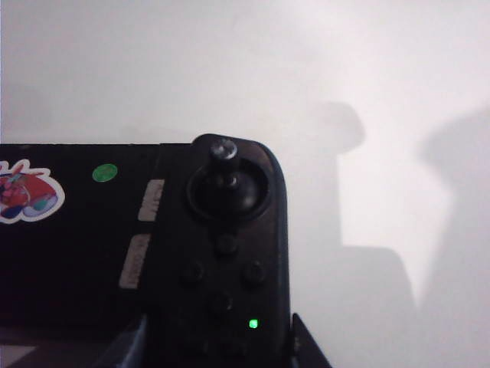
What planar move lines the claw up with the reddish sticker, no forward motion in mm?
78 mm left; 5 mm up
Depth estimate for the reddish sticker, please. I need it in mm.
138 mm
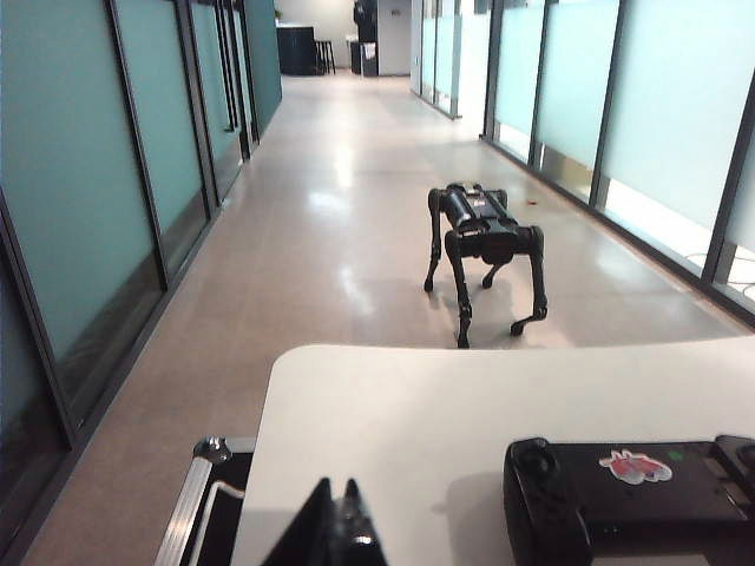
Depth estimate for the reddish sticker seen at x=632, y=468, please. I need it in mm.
411 mm
